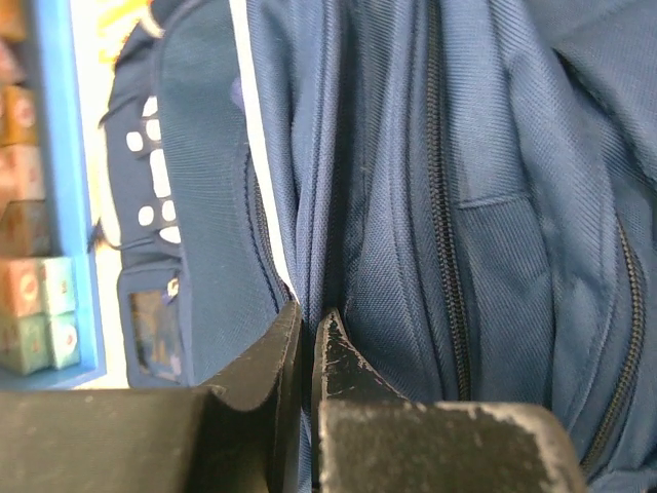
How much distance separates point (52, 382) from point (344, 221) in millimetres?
502

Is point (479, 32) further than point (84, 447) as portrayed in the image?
Yes

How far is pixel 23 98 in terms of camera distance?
0.50 metres

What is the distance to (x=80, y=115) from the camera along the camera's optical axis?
471 millimetres

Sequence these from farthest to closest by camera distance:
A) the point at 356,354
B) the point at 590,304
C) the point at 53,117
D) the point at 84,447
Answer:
the point at 53,117
the point at 590,304
the point at 356,354
the point at 84,447

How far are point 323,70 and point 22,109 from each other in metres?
0.55

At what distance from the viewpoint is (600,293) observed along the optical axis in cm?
12.0

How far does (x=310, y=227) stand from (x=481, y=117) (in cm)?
6.6

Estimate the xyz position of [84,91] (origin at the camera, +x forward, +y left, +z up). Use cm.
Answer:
(46.5, 29.4, 18.5)

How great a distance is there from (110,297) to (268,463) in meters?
0.49

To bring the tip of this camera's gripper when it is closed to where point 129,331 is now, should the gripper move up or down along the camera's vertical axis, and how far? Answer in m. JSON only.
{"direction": "down", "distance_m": 0.048}

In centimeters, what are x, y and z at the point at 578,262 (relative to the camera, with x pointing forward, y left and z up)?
(12.3, -7.6, -0.4)

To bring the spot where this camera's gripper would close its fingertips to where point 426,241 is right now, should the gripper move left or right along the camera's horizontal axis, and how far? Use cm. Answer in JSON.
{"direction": "right", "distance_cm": 3.8}

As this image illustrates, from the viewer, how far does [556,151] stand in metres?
0.12

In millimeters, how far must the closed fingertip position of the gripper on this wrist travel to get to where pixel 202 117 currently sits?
116

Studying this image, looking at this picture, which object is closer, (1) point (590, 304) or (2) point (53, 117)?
(1) point (590, 304)

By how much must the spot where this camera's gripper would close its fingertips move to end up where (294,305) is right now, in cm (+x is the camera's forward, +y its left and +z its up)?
(-1.2, 0.6, 0.5)

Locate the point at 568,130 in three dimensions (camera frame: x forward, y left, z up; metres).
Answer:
(0.118, -0.069, 0.035)

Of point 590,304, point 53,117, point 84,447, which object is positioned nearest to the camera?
point 84,447

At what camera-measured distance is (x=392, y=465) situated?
32 mm

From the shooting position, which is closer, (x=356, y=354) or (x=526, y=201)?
(x=356, y=354)

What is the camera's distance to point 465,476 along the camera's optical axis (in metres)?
0.03

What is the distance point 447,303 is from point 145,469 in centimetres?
11.1

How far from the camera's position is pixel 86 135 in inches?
18.58

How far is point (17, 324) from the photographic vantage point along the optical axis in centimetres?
47.6

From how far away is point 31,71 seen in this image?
1.636 feet

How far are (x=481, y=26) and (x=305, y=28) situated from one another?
2.24 inches
